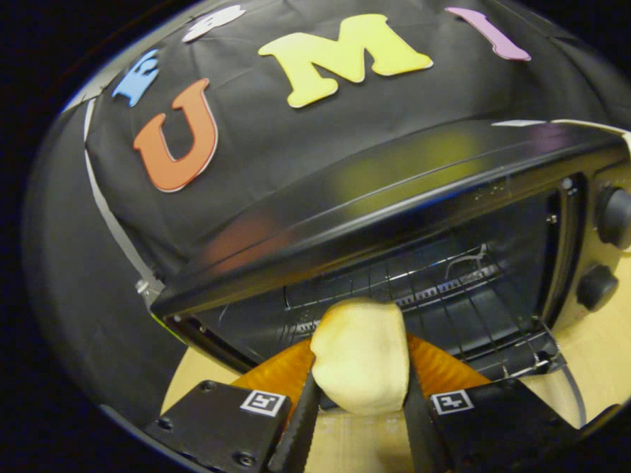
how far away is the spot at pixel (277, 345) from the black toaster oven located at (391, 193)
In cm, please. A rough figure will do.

20 centimetres

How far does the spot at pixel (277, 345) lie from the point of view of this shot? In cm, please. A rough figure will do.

21 centimetres

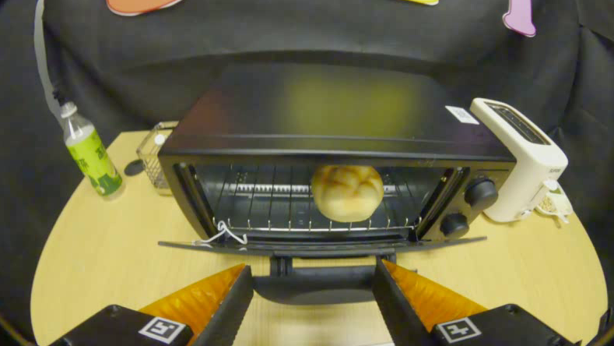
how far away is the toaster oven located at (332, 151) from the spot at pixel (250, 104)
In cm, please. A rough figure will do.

11 centimetres

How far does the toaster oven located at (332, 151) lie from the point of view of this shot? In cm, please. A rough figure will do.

18 centimetres

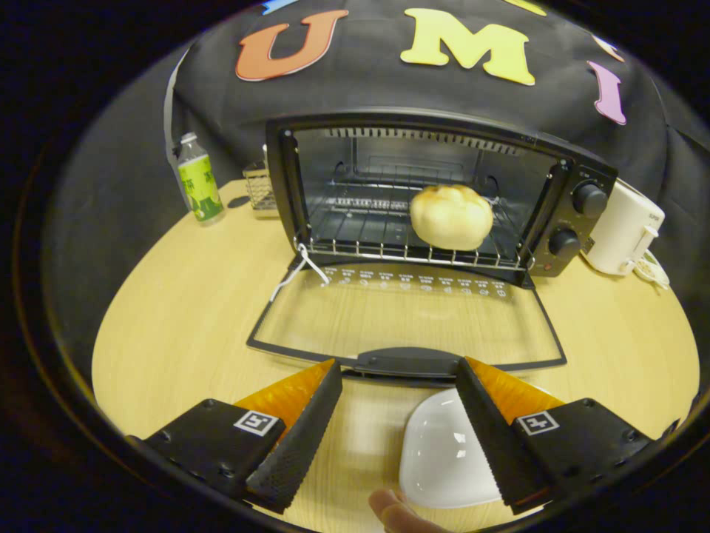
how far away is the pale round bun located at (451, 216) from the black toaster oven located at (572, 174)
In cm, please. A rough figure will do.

13 centimetres

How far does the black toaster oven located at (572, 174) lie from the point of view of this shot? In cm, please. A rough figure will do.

13 centimetres

